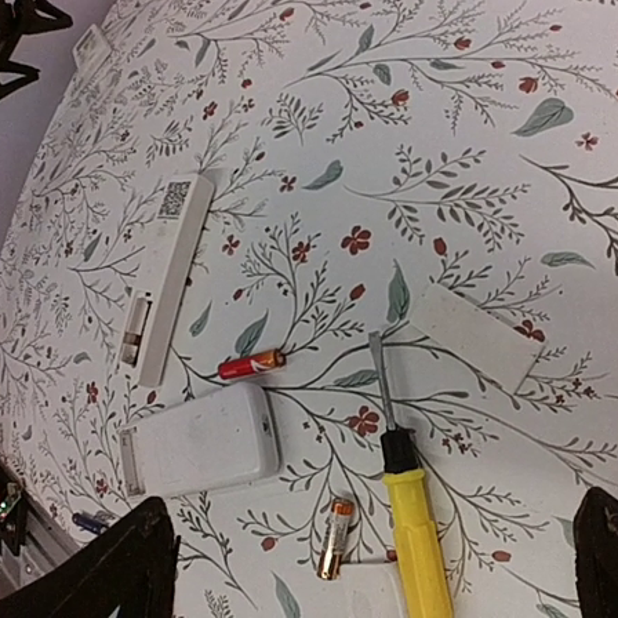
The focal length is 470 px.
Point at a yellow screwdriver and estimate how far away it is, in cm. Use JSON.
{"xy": [418, 552], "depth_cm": 18.0}
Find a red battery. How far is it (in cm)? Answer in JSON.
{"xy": [265, 362], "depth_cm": 24.8}
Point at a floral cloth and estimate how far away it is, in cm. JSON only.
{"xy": [560, 138], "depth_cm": 21.7}
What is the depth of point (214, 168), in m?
0.328
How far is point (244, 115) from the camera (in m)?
0.329
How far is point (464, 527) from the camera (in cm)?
18.9
